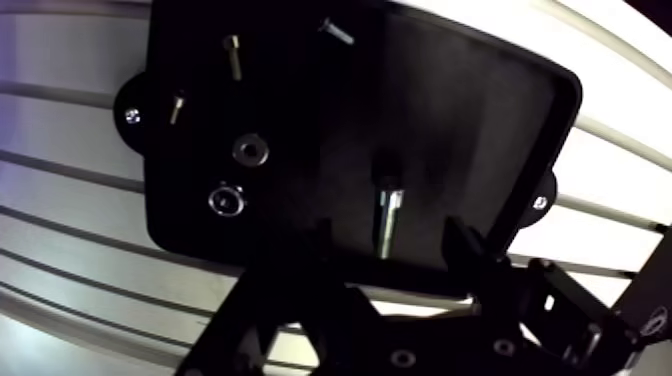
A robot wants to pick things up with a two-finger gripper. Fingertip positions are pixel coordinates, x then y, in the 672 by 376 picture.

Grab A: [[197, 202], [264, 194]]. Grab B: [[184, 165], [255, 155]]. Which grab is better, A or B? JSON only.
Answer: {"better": "A", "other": "misses"}

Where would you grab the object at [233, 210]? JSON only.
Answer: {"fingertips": [[193, 181], [266, 208]]}

